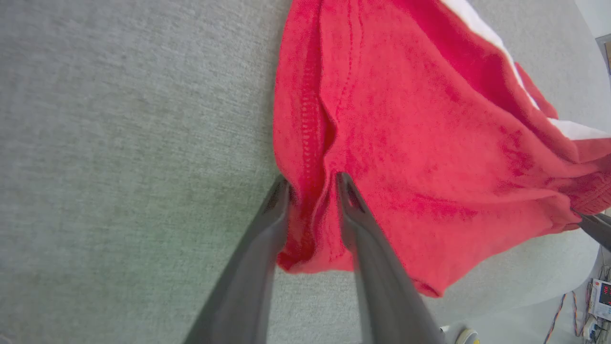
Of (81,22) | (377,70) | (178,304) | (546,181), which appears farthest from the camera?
(546,181)

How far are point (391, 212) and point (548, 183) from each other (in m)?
0.146

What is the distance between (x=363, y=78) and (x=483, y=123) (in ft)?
0.321

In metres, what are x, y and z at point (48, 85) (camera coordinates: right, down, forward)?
(-0.092, -0.028, 0.080)

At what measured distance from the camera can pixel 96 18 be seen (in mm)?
83

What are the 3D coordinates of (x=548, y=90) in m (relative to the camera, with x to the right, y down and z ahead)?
(0.237, -0.071, 0.214)

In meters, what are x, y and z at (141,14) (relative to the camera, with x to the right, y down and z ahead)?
(-0.064, -0.058, 0.088)

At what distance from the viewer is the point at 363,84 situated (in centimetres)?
12.5

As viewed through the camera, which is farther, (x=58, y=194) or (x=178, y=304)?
(x=178, y=304)

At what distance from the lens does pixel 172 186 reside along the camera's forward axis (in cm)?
10.1

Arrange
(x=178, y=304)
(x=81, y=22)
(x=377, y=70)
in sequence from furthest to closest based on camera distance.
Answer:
(x=377, y=70), (x=178, y=304), (x=81, y=22)

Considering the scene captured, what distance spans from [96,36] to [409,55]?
0.148m

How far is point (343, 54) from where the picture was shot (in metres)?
0.116

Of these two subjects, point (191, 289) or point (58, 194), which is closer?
point (58, 194)

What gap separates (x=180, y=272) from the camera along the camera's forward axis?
0.105 metres

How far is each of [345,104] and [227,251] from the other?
9.4 centimetres

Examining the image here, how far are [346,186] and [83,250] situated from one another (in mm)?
110

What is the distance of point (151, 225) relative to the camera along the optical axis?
99mm

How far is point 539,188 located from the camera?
0.175m

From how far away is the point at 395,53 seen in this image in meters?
0.130

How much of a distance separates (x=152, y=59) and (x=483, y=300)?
31.9cm

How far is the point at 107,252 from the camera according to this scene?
93mm

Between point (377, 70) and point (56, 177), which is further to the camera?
point (377, 70)
